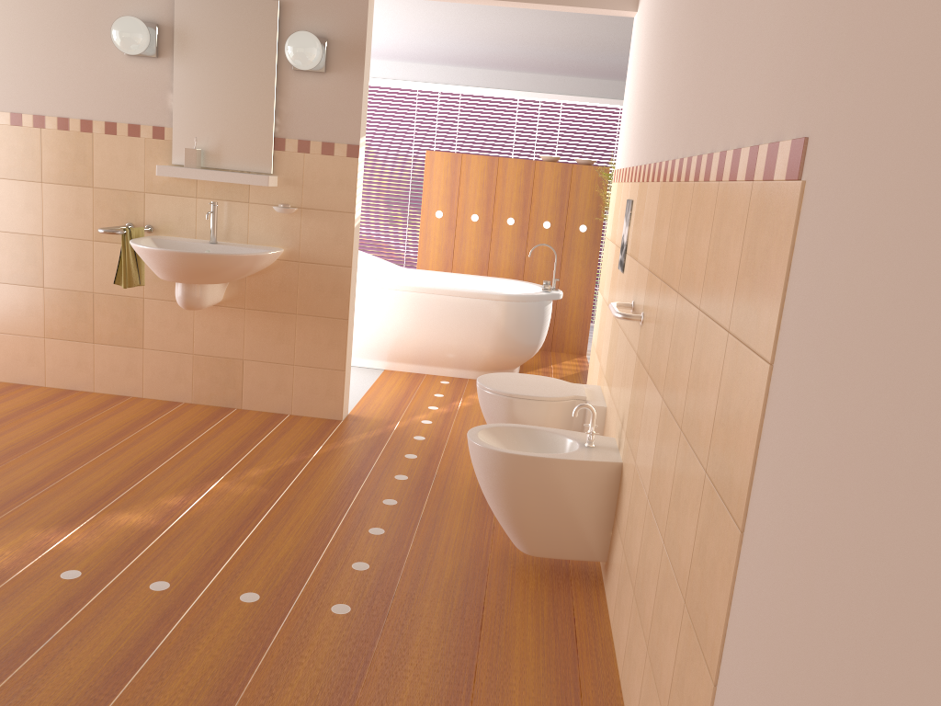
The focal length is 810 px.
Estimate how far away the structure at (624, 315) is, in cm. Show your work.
Opposite edges: (608, 305), (644, 315)
Physical span ≈ 11.8 cm
Apparent span = √((644 − 608)² + (315 − 305)²) = 37 px
Distance from the camera = focal length × physical span ÷ apparent span = 810 × 11.8 ÷ 37 = 258.3 cm
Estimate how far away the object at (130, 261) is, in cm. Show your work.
Opposite edges: (128, 227), (128, 288)
Physical span ≈ 29.4 cm
Apparent span = 288 − 227 = 61 px
Distance from the camera = focal length × physical span ÷ apparent span = 810 × 29.4 ÷ 61 = 390.4 cm
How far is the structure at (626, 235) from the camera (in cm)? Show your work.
Opposite edges: (630, 198), (620, 271)
Physical span ≈ 28.8 cm
Apparent span = √((630 − 620)² + (271 − 198)²) = 74 px
Distance from the camera = focal length × physical span ÷ apparent span = 810 × 28.8 ÷ 74 = 315.2 cm
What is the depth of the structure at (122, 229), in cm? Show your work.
Opposite edges: (97, 230), (152, 226)
Physical span ≈ 26.7 cm
Apparent span = √((152 − 97)² + (230 − 226)²) = 55 px
Distance from the camera = focal length × physical span ÷ apparent span = 810 × 26.7 ÷ 55 = 393.2 cm
